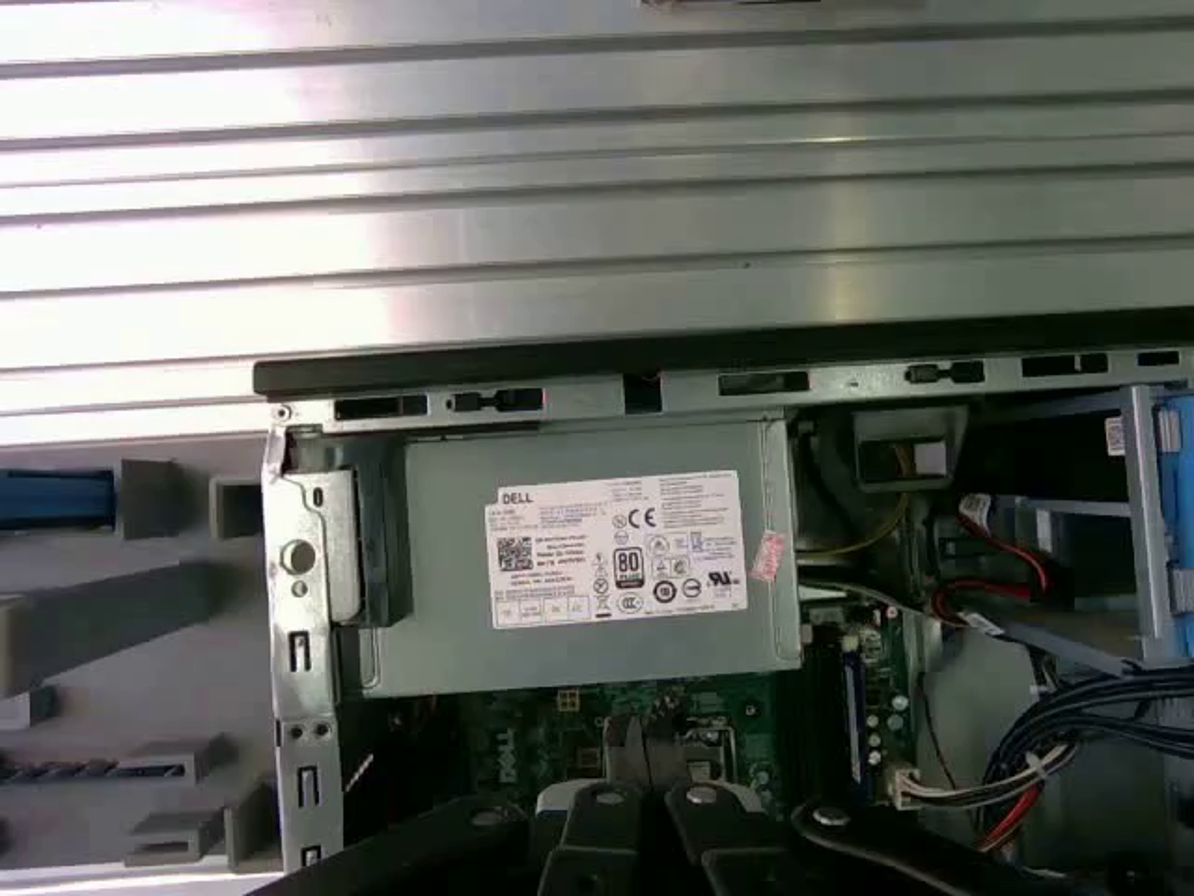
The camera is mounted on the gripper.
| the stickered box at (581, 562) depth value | 222 millimeters |
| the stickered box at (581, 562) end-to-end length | 115 millimeters |
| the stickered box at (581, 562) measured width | 78 millimeters |
